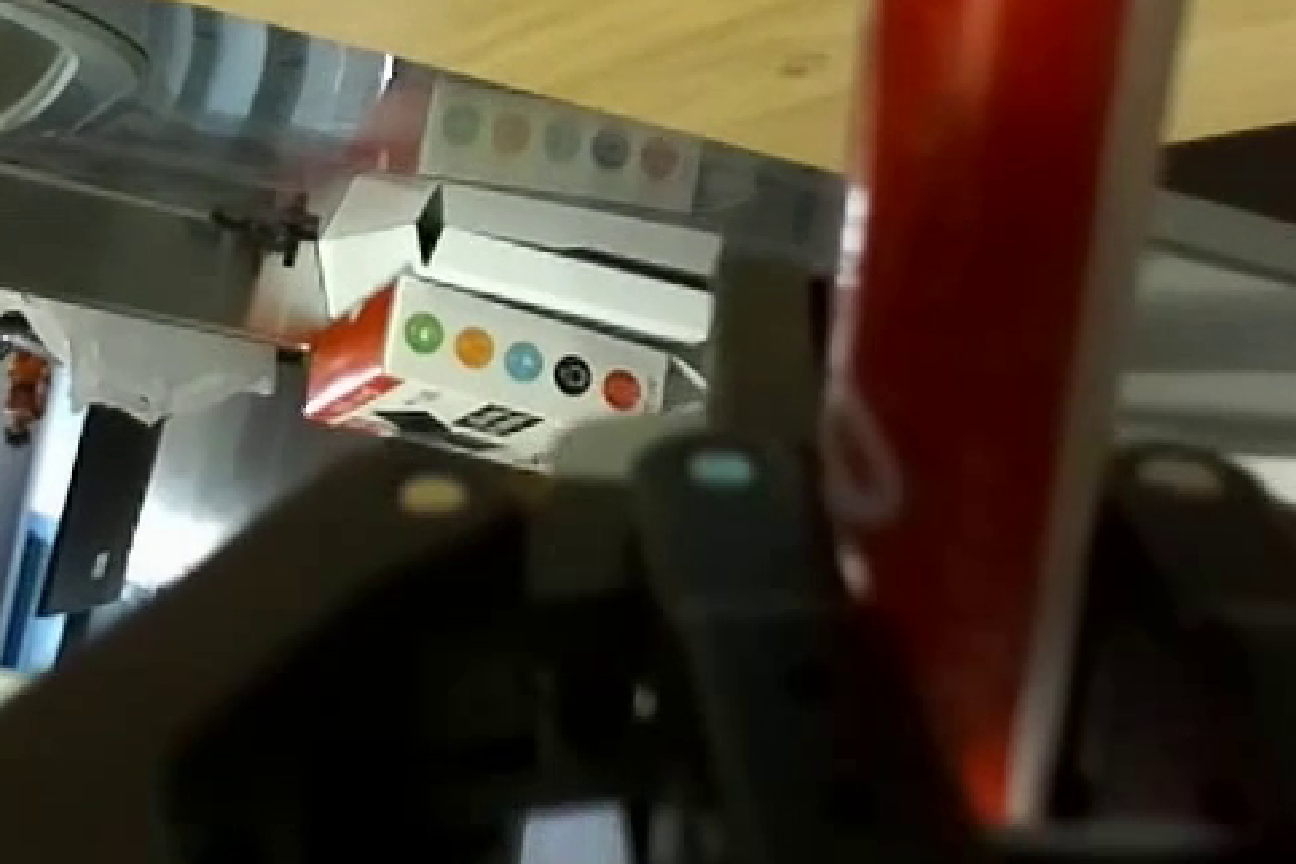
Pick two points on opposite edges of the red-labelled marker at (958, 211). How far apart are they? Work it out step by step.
True size ≈ 1.8 cm
Edge pixels: (848, 202), (1142, 228)
Apparent size = √((1142 − 848)² + (228 − 202)²) = 295 px
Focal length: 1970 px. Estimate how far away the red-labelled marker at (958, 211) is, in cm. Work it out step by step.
Distance = focal length × true size / apparent size = 1970 × 1.8 / 295 = 12.0 cm
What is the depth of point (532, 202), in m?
1.00
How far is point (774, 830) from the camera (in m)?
0.09
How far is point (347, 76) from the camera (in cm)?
76.7
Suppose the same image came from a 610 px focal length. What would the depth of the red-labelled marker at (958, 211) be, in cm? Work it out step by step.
Distance = focal length × true size / apparent size = 610 × 1.8 / 295 = 3.7 cm
